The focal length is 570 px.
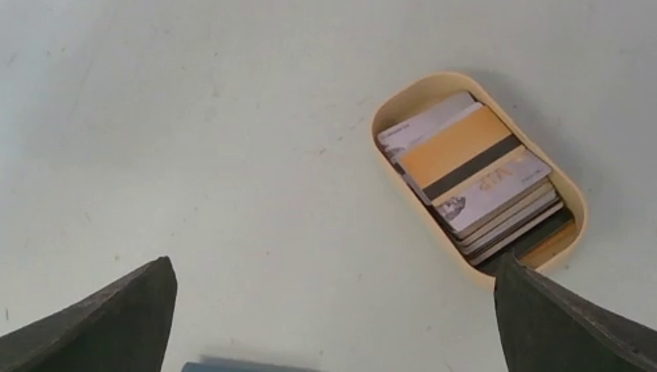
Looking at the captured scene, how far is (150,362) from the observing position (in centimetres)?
12.8

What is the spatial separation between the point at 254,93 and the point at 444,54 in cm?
19.0

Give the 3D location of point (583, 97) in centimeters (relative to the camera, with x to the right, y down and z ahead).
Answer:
(22.2, -7.7, 49.2)

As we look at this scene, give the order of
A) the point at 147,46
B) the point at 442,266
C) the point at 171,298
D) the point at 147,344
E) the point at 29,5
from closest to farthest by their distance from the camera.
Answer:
the point at 147,344 < the point at 171,298 < the point at 442,266 < the point at 147,46 < the point at 29,5

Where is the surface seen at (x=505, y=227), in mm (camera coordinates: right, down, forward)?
(133, 31, 424)

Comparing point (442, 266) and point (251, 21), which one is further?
point (251, 21)

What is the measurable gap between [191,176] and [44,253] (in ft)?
0.522

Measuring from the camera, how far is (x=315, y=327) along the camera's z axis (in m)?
0.454

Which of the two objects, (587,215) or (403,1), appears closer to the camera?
(587,215)

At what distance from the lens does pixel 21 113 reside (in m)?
0.637

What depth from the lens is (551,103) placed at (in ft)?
1.629

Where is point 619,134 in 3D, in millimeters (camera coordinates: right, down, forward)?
(242, -43, 470)

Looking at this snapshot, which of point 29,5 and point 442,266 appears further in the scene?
point 29,5

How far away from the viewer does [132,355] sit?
118mm

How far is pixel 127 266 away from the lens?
1.703ft

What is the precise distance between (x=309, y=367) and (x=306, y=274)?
3.00 inches

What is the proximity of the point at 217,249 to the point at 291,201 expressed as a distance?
78mm

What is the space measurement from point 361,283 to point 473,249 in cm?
9.6

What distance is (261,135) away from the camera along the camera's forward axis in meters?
0.550

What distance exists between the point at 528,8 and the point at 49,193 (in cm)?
50.6

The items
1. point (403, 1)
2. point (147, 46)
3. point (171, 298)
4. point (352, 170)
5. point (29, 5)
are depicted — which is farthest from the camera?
point (29, 5)

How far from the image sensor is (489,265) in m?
0.419

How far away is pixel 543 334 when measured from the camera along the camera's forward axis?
0.113 metres
